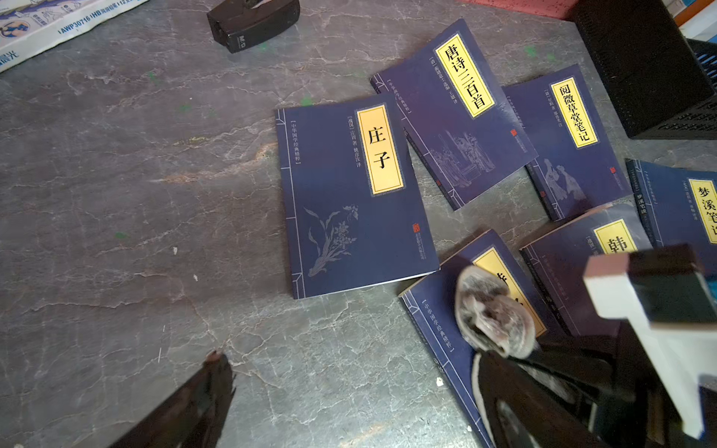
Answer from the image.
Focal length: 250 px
1. To hold on to the black stapler for as long as possible while panning, which way should the camera go, left or right?
Left
2. If you swept your gaze across the photo from one side edge to the other, which edge, left or right, should you start from to reach the black stapler as late as possible?
Right
